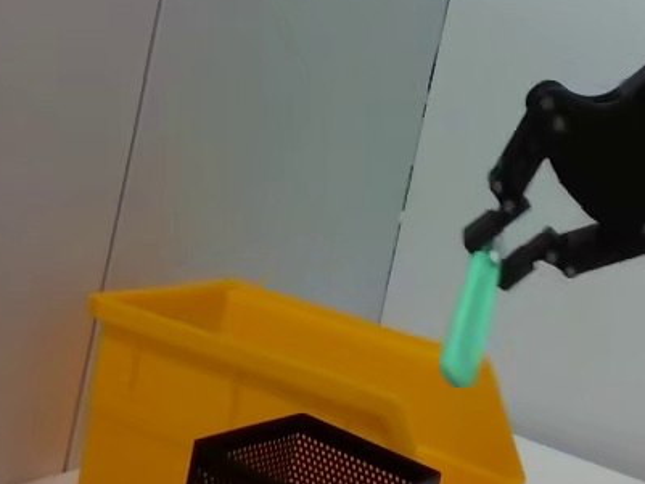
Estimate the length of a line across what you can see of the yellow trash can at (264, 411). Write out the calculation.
Real size: about 22.8 cm
Opposite edges: (90, 411), (502, 411)
Apparent size = 502 - 90 = 412 px
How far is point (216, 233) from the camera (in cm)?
67.4
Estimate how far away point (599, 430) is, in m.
0.863
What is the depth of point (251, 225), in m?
0.711
